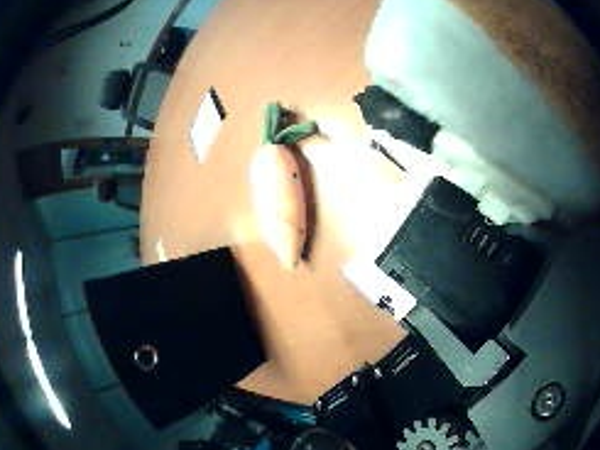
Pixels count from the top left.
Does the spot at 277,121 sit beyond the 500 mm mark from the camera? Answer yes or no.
No

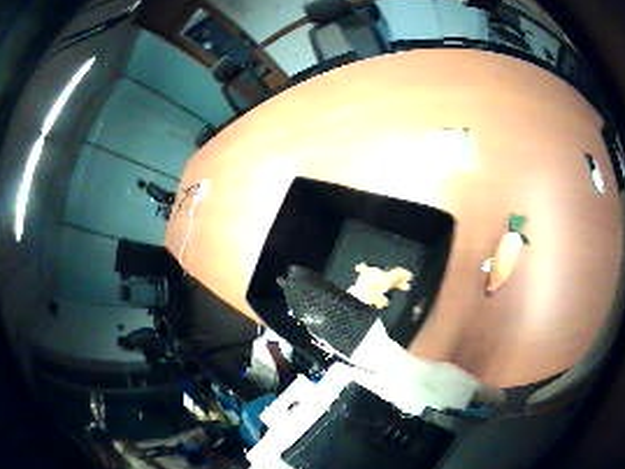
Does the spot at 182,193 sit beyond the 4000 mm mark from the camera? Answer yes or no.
No

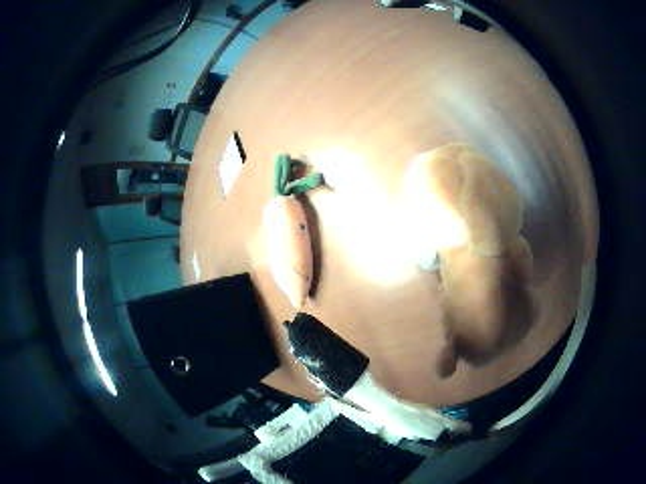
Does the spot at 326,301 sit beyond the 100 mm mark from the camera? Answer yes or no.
Yes

